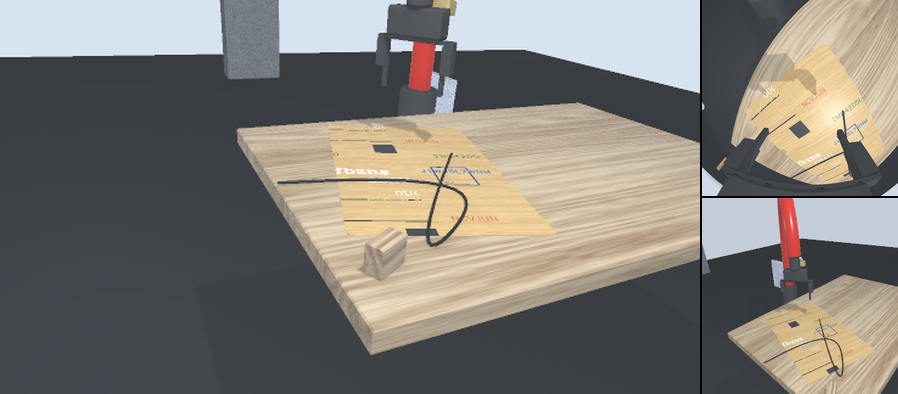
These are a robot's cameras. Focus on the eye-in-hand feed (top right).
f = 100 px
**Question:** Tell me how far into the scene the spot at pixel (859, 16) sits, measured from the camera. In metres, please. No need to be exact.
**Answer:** 0.16 m, roughly.

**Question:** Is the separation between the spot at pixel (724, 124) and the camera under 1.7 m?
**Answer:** yes

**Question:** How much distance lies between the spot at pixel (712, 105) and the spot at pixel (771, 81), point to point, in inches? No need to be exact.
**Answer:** They're about 55 in apart.

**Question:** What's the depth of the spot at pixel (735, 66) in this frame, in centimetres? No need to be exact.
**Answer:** Its depth is about 85 cm.

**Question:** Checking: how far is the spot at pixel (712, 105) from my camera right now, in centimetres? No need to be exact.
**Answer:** 99 cm or so.

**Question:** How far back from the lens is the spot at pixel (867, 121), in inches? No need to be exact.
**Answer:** Somewhere near 8 in.

